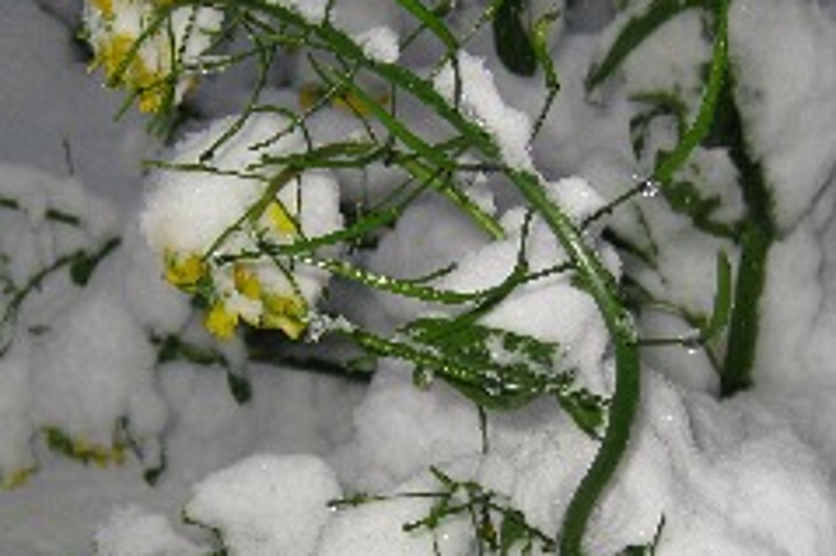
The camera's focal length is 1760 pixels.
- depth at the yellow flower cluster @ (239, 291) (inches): 19.8
